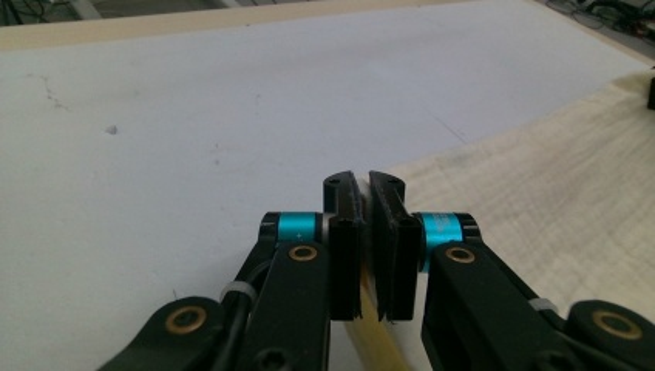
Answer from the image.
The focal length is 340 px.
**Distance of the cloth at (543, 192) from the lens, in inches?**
~8.0 in

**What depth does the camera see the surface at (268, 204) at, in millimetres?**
~163 mm

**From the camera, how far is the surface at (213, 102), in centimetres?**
~20.5 cm

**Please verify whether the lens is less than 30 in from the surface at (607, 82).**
yes

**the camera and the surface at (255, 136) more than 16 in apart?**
no

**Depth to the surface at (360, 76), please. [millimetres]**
~253 mm

